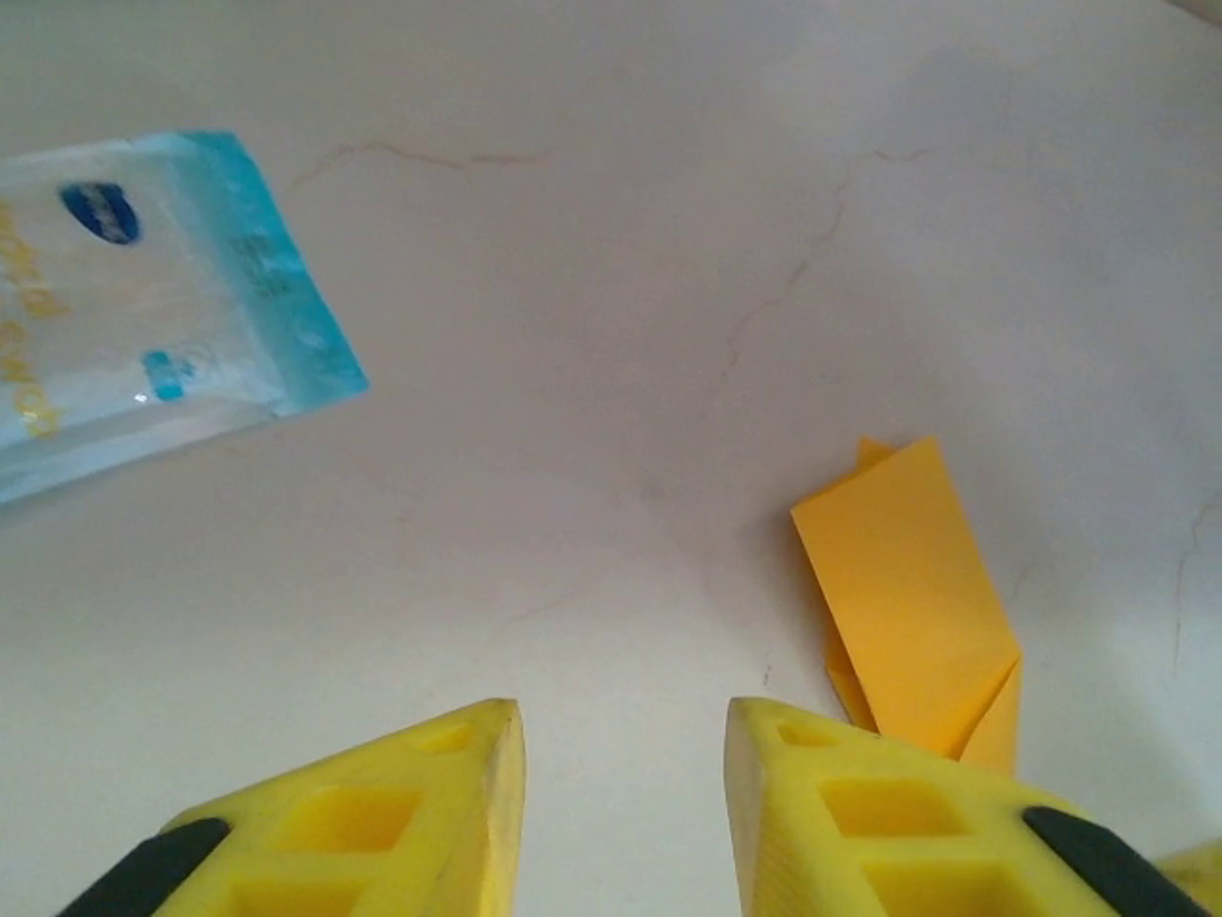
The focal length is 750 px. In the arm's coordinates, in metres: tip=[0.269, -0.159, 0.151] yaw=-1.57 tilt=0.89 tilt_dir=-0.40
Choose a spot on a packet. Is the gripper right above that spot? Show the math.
Packet: at (153, 306)
Spot straight below the gripper: (412, 735)
Gap right in the image ≈ -0.082 m
Gap up in the image ≈ 0.109 m
Image right, in the arm's axes = (cos(yaw), sin(yaw)) = (cos(-1.57), sin(-1.57)) = (0.001, -1.000)
Image up, in the arm's axes = (-sin(yaw), cos(yaw)) = (1.000, 0.001)
Move = gap right × image right + gap up × image up = -0.082 × (0.001, -1.000) + 0.109 × (1.000, 0.001) = (0.109, 0.082) m
New position = tip + move = (0.269, -0.159) + (0.109, 0.082) = (0.378, -0.077) m
Distance to move = √(0.109² + 0.082²) = 0.136 m
Lined up (within 0.02 m)? 0.136 ≥ 0.02, so no
